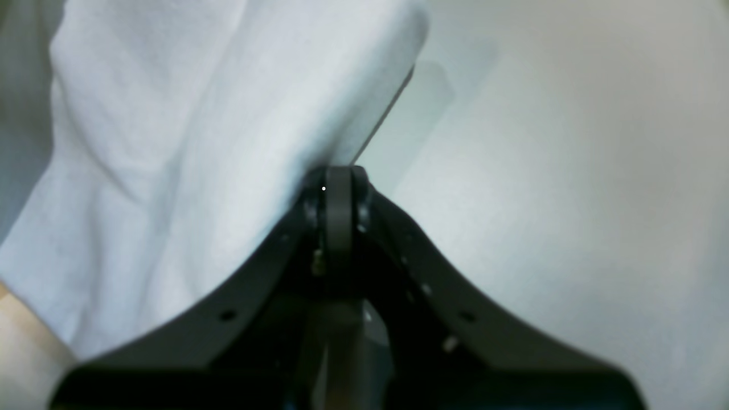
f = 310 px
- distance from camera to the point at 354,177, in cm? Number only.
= 10.3
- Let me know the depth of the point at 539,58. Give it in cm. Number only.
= 12.6
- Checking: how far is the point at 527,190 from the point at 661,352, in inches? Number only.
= 2.9
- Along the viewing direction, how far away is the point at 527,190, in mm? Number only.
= 123
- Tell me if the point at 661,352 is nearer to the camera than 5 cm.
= no
